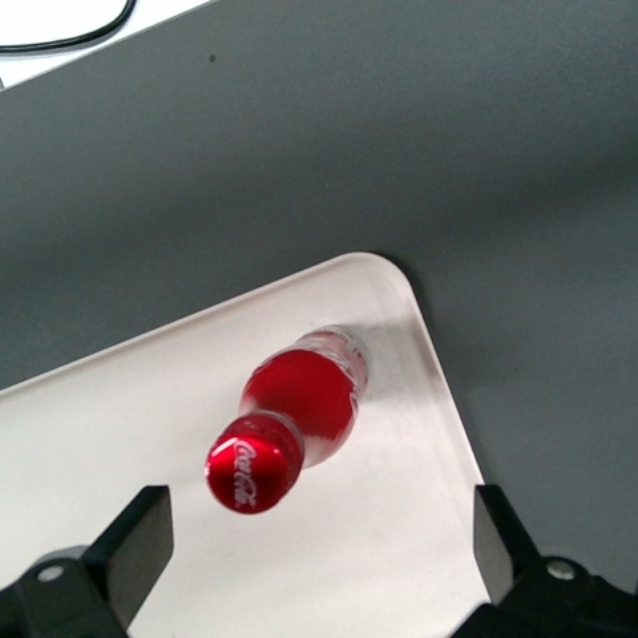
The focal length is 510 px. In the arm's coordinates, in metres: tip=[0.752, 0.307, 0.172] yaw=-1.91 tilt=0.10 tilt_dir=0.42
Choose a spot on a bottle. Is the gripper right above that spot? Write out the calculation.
Bottle: pixel (301, 398)
Spot straight below the gripper: (336, 440)
Gap right in the picture: about -0.013 m
Gap up in the picture: about 0.020 m
Picture right, in the arm's axes = (cos(yaw), sin(yaw)) = (cos(-1.91), sin(-1.91)) = (-0.333, -0.943)
Picture up, in the arm's axes = (-sin(yaw), cos(yaw)) = (0.943, -0.333)
Move = gap right * picture right + gap up * picture up = -0.013 * (-0.333, -0.943) + 0.020 * (0.943, -0.333) = (0.023, 0.006) m
New position = tip + move = (0.752, 0.307) + (0.023, 0.006) = (0.775, 0.313) m
Distance to move = sqrt(0.023^2 + 0.006^2) = 0.024 m
Lined up (within 0.02 m)? 0.024 >= 0.02, so no
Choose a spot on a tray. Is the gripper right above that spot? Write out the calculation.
Tray: pixel (77, 452)
Spot straight below the gripper: (336, 440)
Gap right in the picture: about -0.190 m
Gap up in the picture: about -0.044 m
Picture right, in the arm's axes = (cos(yaw), sin(yaw)) = (cos(-1.91), sin(-1.91)) = (-0.333, -0.943)
Picture up, in the arm's axes = (-sin(yaw), cos(yaw)) = (0.943, -0.333)
Move = gap right * picture right + gap up * picture up = -0.190 * (-0.333, -0.943) + (-0.044) * (0.943, -0.333) = (0.022, 0.194) m
New position = tip + move = (0.752, 0.307) + (0.022, 0.194) = (0.774, 0.501) m
Distance to move = sqrt(0.022^2 + 0.194^2) = 0.195 m
Lined up (within 0.02 m)? 0.195 >= 0.02, so no
